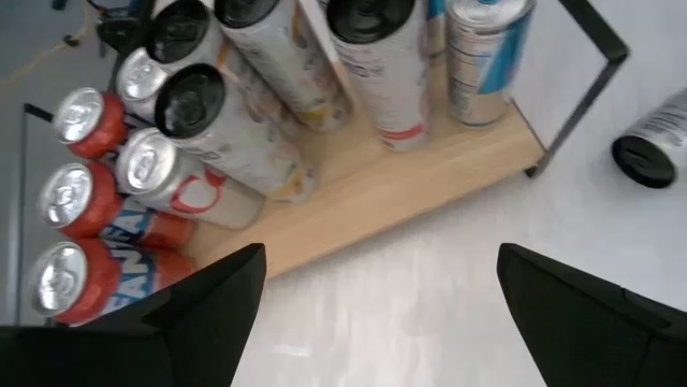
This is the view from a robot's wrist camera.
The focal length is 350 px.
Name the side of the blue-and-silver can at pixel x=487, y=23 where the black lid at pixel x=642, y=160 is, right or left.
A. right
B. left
A.
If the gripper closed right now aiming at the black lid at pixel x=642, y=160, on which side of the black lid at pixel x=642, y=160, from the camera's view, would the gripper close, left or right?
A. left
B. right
A.
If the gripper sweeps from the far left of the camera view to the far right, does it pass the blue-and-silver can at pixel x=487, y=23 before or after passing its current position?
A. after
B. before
A.
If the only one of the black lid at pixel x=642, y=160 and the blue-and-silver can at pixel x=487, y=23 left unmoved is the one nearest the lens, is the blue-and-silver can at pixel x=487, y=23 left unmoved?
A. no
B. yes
B.
